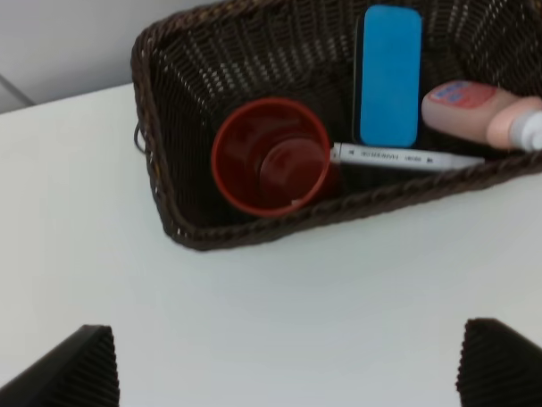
Prompt: What depth would a depth sensor at the camera report for the cup seen at (270, 154)?
Response: Seen from the camera, the cup seen at (270, 154) lies at a depth of 445 millimeters.

Prompt: Along the viewing direction, how far away is the spot at pixel (184, 32)?
Response: The spot at pixel (184, 32) lies at roughly 427 millimeters from the camera.

Prompt: depth check: the spot at pixel (4, 96) vs the spot at pixel (533, 4), which is farther
Response: Of the pair the spot at pixel (4, 96) and the spot at pixel (533, 4), the one farther out is the spot at pixel (4, 96).

Prompt: need distance the spot at pixel (129, 280) to the cup seen at (270, 154)
Response: The Euclidean distance from the spot at pixel (129, 280) to the cup seen at (270, 154) measures 159 millimeters.

Prompt: Kindly provide the distance between the spot at pixel (169, 270) and the spot at pixel (184, 32).
Response: From the spot at pixel (169, 270) to the spot at pixel (184, 32) it is 193 millimeters.

